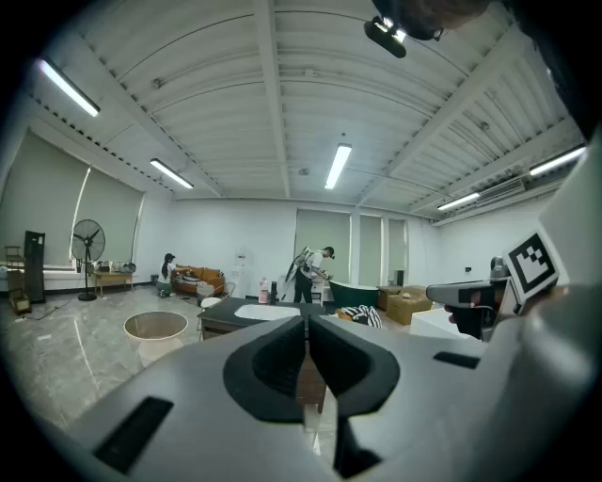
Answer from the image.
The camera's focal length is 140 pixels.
pixel (322, 223) camera distance (m) = 4.0
pixel (286, 254) camera distance (m) = 3.7
pixel (402, 311) camera distance (m) = 2.2
pixel (404, 217) camera distance (m) = 4.0
pixel (429, 227) camera distance (m) = 4.0
pixel (256, 174) camera distance (m) = 2.9
